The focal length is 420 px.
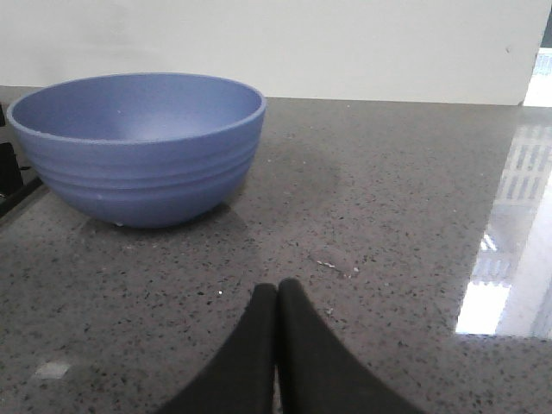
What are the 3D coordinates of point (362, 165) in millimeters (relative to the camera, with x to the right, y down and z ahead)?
(73, -29, 368)

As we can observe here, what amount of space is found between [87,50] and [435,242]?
1.585 ft

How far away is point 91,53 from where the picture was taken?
1.760ft

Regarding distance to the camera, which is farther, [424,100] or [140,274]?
[424,100]

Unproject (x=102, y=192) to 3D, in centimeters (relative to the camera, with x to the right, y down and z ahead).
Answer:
(-8.9, -0.3, 21.4)

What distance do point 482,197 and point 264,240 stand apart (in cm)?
17.5

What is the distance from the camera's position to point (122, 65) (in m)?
0.544

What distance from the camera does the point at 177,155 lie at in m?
0.207

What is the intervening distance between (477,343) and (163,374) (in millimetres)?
138

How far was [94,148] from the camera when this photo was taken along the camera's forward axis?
0.197m

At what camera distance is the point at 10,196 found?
29.3 centimetres

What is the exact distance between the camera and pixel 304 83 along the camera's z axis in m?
0.556

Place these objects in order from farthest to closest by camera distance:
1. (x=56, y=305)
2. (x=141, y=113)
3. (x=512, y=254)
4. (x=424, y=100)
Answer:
(x=424, y=100) > (x=141, y=113) > (x=512, y=254) > (x=56, y=305)

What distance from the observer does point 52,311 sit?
0.664 ft

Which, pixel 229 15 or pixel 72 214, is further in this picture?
pixel 229 15

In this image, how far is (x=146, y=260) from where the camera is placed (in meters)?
0.238

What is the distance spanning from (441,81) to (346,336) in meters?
0.460
